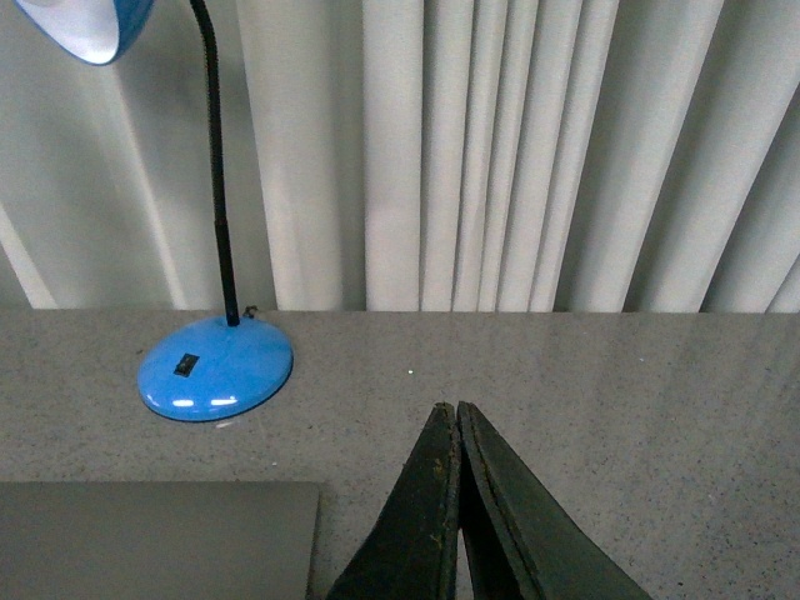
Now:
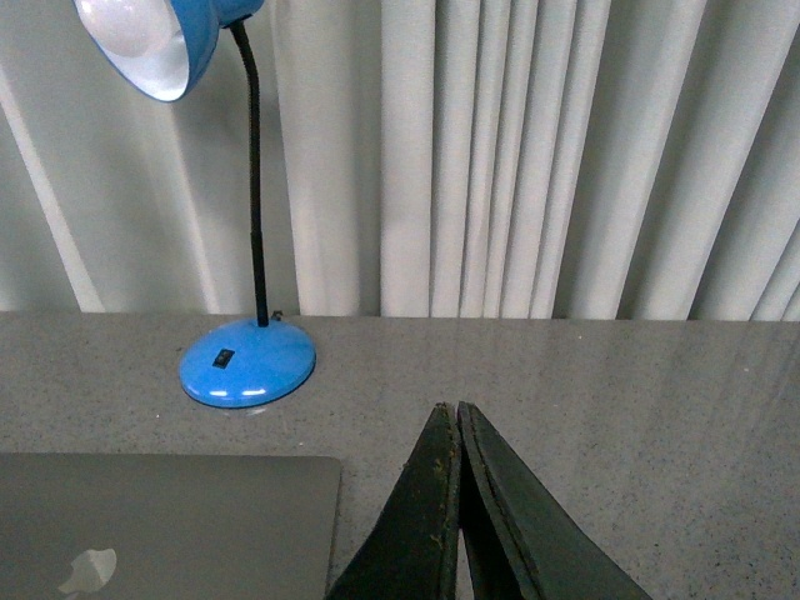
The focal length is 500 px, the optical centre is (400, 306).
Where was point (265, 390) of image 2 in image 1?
[236, 399]
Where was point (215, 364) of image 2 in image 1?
[176, 371]
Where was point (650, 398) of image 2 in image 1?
[664, 403]
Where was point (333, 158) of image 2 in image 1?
[309, 134]
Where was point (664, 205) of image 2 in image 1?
[678, 188]
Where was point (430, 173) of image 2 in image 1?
[420, 151]
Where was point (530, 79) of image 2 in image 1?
[535, 42]
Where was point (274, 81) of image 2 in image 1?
[239, 44]
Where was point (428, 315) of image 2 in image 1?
[418, 309]
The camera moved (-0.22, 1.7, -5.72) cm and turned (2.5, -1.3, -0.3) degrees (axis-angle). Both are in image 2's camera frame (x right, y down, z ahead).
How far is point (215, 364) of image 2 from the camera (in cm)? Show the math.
Same point in image 1: (176, 371)
Lens distortion: small
Without the rotation = (176, 371) rotated by (-2.5, 1.3, 0.3) degrees = (188, 391)
Shift in x = 188 - 215 = -27 px
Pixels from centre = 188 - 400 = -212 px
Depth = (focal length · move right - pixels from centre · move ahead) / shift = (500 · (-0.22) - (-212) · (-5.72)) / (-27) = (-110 - 1212.64) / (-27) = -1322.64 / (-27) = 49.0 cm
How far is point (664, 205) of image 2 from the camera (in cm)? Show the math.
Same point in image 1: (678, 188)
Lens distortion: small
Without the rotation = (678, 188) rotated by (-2.5, 1.3, 0.3) degrees = (691, 211)
Shift in x = 691 - 664 = 27 px
Pixels from centre = 691 - 400 = 291 px
Depth = (focal length · move right - pixels from centre · move ahead) / shift = (500 · (-0.22) - 291 · (-5.72)) / 27 = (-110 - (-1664.52)) / 27 = 1554.52 / 27 = 57.6 cm
